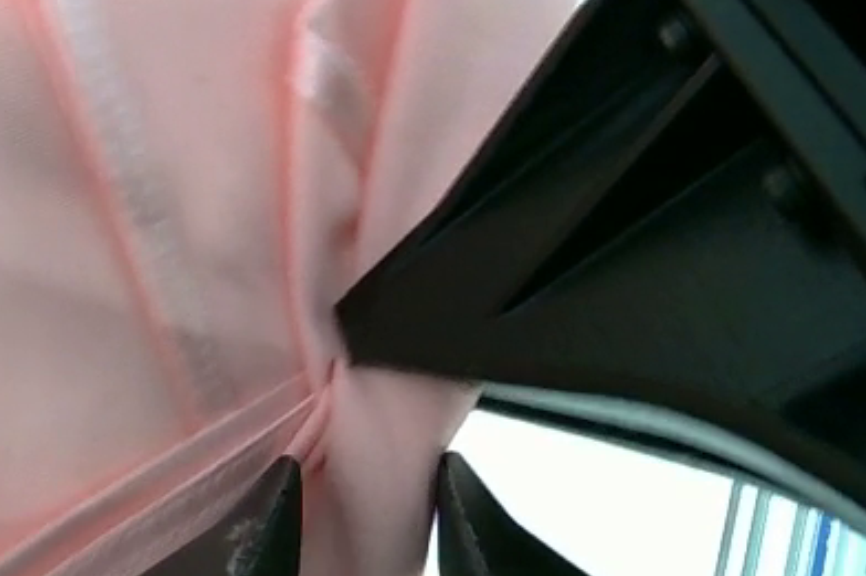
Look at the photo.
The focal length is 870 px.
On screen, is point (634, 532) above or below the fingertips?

Below

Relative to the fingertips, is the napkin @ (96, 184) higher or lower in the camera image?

Higher

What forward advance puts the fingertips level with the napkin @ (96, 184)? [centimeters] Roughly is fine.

2

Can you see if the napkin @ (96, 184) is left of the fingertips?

Yes

